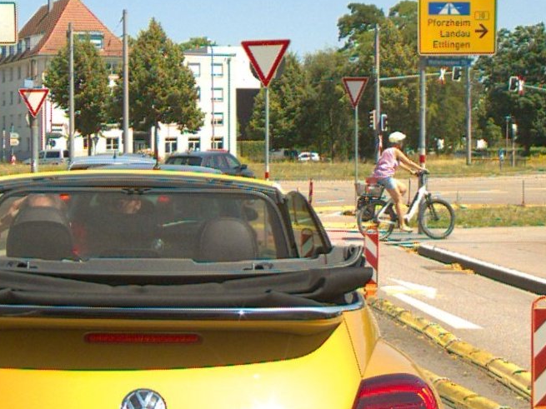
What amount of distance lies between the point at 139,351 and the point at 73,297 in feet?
0.97

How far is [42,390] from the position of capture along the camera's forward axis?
336 centimetres

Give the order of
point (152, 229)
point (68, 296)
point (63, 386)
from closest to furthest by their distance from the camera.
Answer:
point (63, 386) < point (68, 296) < point (152, 229)

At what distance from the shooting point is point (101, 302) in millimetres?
3592

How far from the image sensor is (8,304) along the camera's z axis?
3.56 m

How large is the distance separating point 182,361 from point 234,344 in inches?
5.9

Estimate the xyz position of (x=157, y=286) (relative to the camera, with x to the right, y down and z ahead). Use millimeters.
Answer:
(-318, 214, 3703)

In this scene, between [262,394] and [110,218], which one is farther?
[110,218]

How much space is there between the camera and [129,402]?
10.8 ft

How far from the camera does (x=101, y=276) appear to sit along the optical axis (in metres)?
3.72

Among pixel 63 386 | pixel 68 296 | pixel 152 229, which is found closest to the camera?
pixel 63 386

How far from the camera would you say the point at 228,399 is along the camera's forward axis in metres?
3.37

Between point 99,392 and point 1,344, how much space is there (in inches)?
12.6

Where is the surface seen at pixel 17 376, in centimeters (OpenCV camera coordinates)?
(-64, 42, 336)

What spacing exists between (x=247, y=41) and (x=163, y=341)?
1835 cm

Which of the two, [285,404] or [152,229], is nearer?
[285,404]

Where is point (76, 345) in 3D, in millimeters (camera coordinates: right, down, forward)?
(-502, 344, 3425)

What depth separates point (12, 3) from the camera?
82.1 feet

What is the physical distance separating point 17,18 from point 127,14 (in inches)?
2015

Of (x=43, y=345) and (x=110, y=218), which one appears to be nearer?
(x=43, y=345)

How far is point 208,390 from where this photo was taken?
338 cm

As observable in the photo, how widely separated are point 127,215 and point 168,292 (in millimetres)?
990

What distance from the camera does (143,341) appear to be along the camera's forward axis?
11.6ft
